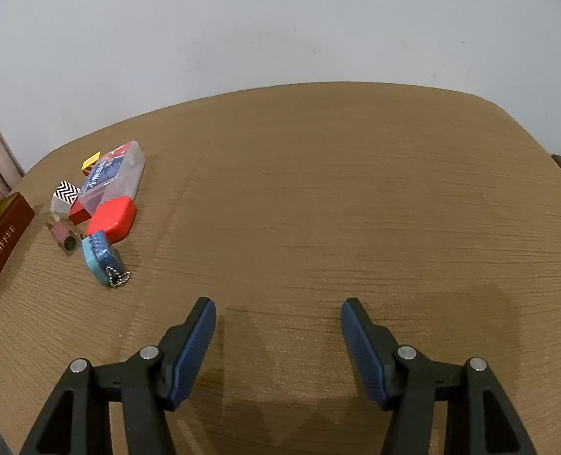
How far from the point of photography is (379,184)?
0.184 m

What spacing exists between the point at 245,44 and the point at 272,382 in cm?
45.7

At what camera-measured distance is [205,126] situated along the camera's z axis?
0.303 m

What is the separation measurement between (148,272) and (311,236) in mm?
113

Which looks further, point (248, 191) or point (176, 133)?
point (176, 133)

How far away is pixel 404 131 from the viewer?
0.234 metres

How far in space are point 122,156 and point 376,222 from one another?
0.249m

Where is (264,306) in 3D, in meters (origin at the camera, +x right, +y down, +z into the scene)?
(-0.009, 0.042, 0.133)

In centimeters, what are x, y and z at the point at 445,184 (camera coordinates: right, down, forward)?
(13.1, -3.5, 17.4)

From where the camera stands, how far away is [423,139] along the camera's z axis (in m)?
0.221

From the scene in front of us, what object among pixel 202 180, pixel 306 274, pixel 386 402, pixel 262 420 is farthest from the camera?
pixel 202 180

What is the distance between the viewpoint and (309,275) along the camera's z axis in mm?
142

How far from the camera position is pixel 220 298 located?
140 mm

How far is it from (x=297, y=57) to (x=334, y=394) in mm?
445

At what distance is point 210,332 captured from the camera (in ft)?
0.348

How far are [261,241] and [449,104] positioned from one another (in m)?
0.336

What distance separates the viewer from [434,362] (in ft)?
0.233

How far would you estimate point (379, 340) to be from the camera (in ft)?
0.270

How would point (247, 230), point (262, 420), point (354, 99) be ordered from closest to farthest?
point (262, 420) < point (247, 230) < point (354, 99)

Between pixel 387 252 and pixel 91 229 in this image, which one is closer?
pixel 387 252

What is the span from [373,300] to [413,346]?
3.3 centimetres

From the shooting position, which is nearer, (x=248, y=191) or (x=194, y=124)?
(x=248, y=191)

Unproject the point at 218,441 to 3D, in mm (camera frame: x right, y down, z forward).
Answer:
(-29, 99, 86)
